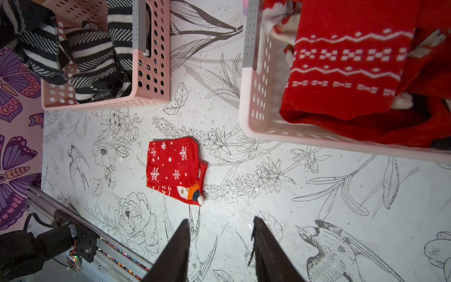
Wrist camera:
For the tool to point directly at the white basket at [265, 75], does it move up or down in the camera picture?
Answer:
Go up.
Give the depth of the white basket at [265, 75] relative to the camera.
Answer:
8 inches or so.
